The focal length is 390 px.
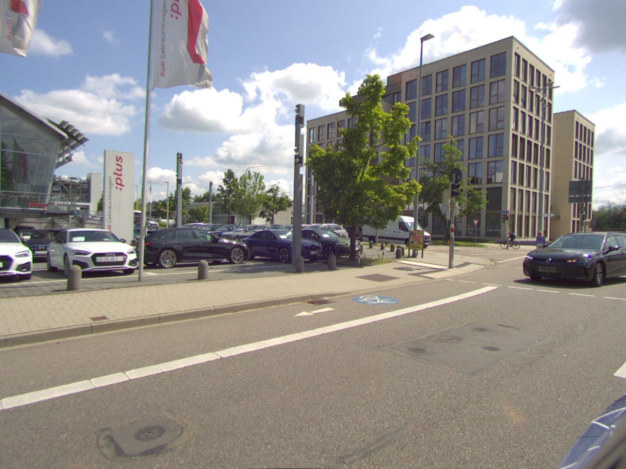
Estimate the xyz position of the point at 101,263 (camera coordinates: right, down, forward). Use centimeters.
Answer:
(-592, 79, 1057)

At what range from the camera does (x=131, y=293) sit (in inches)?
298

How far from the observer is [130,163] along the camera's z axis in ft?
51.2

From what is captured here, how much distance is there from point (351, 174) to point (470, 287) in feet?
18.5

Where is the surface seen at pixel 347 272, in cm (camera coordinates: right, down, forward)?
(106, 115, 1225)

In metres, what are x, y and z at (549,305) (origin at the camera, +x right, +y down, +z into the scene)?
(4.69, 1.36, 8.01)

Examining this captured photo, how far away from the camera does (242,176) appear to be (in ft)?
130

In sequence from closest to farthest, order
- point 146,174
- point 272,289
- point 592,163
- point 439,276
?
1. point 272,289
2. point 146,174
3. point 439,276
4. point 592,163

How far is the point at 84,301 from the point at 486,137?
188ft

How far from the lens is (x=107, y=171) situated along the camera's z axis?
1503 centimetres

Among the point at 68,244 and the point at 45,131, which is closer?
the point at 68,244

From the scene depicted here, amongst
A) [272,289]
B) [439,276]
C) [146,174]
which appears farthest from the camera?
[439,276]

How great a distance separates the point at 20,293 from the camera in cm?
720

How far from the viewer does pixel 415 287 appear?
396 inches

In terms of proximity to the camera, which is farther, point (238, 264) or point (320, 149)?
point (238, 264)

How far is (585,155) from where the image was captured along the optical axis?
76004 mm

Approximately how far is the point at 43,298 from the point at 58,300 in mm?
363

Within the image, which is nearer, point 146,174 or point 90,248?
point 146,174

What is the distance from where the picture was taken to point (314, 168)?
621 inches

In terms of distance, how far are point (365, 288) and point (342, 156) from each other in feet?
21.0

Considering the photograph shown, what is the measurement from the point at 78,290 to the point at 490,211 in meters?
55.4

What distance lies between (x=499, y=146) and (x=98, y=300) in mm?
56772

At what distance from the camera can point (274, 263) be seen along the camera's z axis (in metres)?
15.6
